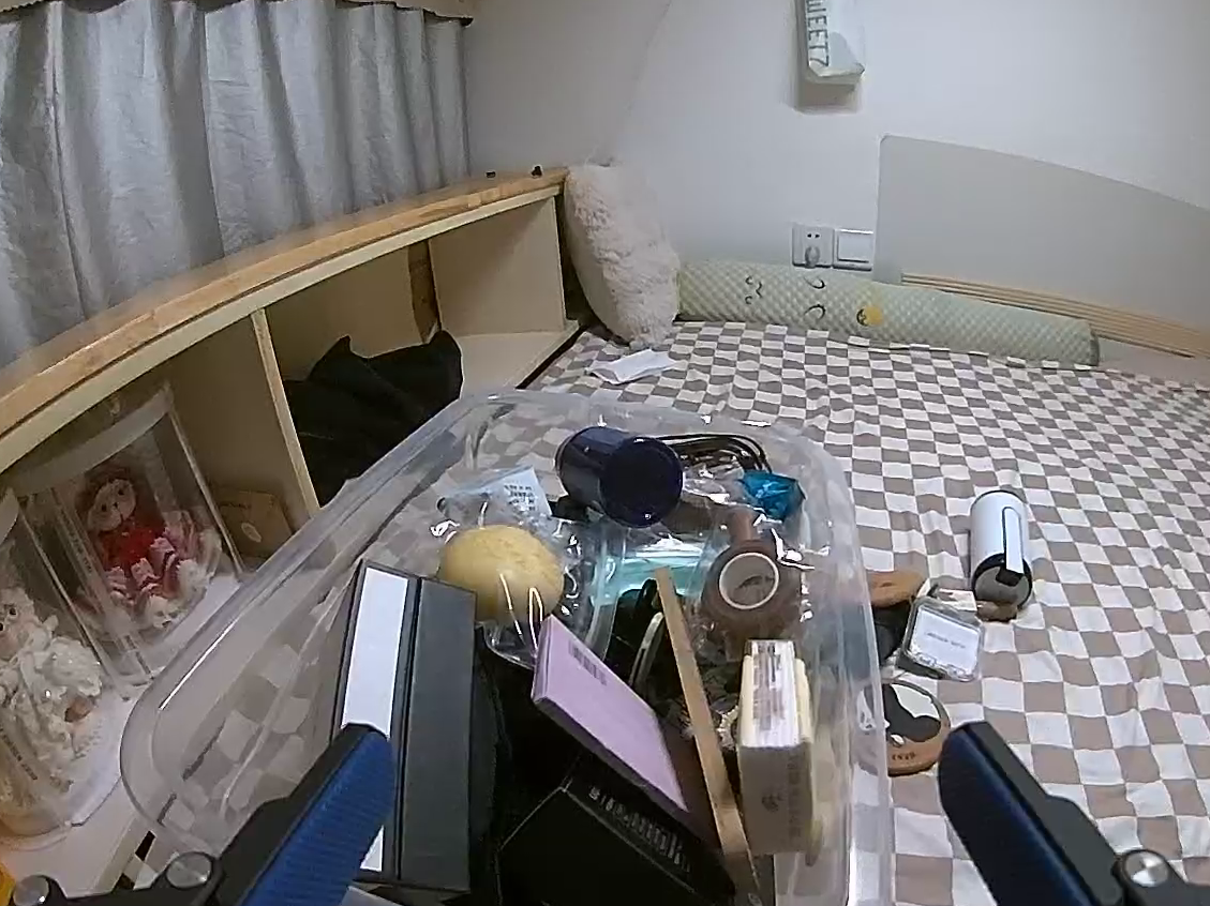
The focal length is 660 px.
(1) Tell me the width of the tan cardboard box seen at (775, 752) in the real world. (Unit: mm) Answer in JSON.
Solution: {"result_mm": 25}
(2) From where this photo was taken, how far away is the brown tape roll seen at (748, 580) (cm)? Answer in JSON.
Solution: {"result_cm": 33.0}
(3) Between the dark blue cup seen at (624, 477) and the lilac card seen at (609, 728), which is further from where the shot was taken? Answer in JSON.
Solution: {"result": "dark blue cup"}
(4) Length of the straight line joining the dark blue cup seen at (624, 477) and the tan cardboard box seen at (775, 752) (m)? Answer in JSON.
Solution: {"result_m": 0.196}
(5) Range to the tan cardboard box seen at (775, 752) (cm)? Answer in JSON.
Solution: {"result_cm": 20.4}
